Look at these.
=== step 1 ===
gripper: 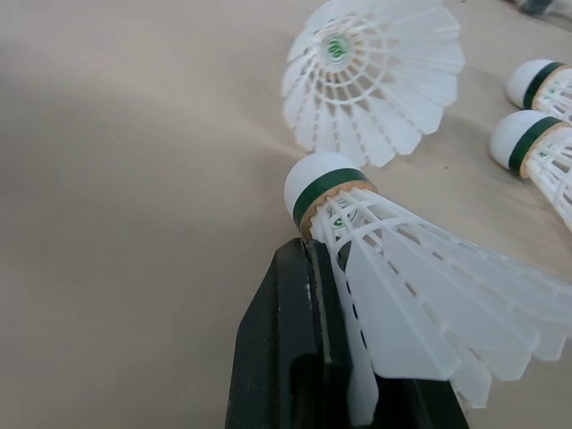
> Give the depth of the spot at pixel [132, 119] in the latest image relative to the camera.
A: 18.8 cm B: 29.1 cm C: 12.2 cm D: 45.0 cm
C
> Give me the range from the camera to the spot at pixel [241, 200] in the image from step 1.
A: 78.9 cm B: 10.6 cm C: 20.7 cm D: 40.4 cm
B
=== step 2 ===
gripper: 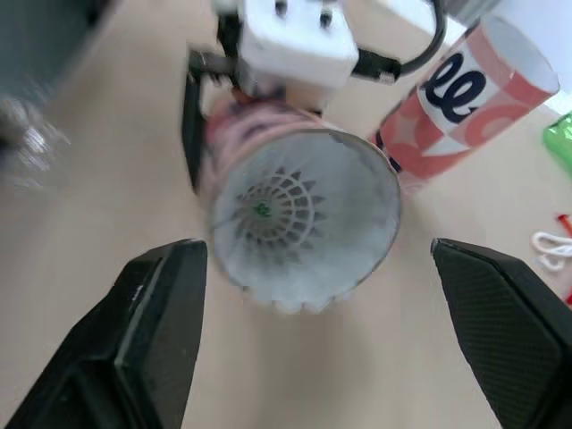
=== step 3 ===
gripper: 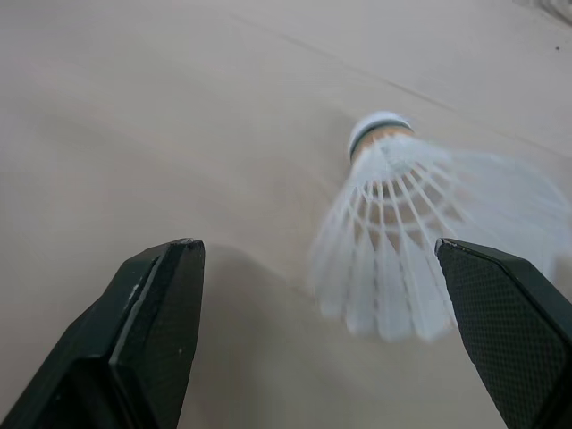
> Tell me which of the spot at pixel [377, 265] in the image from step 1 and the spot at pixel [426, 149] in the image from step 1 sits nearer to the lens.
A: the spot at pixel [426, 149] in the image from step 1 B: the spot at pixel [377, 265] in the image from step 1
B
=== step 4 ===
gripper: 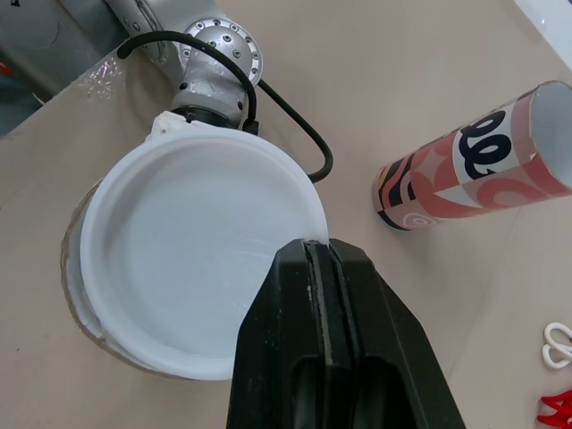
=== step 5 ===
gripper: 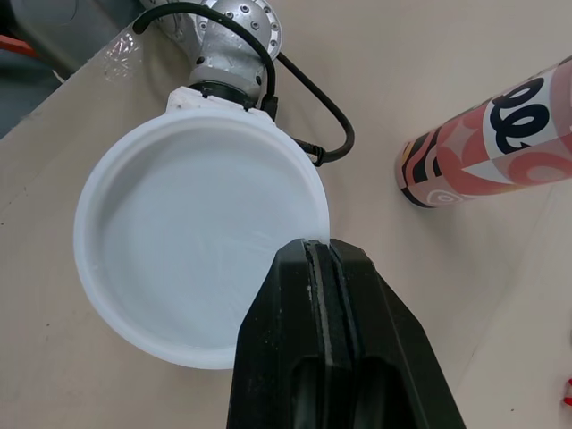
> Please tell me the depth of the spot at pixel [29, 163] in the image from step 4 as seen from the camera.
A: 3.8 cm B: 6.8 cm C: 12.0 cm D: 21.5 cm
D
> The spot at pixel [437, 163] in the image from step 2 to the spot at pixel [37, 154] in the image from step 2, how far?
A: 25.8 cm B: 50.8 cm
A
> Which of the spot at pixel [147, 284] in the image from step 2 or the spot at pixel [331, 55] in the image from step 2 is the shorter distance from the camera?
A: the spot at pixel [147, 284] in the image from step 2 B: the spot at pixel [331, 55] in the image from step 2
A
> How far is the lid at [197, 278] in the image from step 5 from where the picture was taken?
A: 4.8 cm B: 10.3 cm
B
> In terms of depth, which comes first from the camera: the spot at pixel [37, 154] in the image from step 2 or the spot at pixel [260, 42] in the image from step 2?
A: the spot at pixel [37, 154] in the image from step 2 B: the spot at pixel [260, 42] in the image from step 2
B
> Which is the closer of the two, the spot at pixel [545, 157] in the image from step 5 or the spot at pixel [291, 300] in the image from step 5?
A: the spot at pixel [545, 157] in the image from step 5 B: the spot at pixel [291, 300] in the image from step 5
B
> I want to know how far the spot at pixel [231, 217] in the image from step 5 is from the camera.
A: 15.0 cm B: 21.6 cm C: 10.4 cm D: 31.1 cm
C
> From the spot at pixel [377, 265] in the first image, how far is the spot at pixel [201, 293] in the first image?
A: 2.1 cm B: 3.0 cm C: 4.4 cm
C
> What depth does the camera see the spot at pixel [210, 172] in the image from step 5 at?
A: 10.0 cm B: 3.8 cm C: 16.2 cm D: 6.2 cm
A
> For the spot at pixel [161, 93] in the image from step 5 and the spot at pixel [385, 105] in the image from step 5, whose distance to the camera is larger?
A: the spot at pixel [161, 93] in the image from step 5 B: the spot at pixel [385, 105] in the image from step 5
B
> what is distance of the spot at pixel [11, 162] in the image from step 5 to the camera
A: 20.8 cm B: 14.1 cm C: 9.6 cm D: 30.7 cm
A
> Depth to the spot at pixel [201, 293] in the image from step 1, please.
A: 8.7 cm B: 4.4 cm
A
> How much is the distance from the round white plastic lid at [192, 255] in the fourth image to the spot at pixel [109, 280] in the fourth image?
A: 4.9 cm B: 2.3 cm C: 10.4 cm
B
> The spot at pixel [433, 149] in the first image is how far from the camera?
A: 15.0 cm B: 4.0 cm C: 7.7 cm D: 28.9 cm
A
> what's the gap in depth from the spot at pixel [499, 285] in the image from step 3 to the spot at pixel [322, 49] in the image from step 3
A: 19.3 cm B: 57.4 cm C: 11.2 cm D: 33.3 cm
C
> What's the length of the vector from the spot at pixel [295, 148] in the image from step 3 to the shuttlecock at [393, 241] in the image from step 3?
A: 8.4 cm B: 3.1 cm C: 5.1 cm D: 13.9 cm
C
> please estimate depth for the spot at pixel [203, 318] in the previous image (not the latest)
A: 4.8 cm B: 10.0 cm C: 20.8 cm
B
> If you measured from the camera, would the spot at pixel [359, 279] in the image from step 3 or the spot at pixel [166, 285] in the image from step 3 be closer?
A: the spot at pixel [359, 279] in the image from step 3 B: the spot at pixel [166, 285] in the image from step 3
B
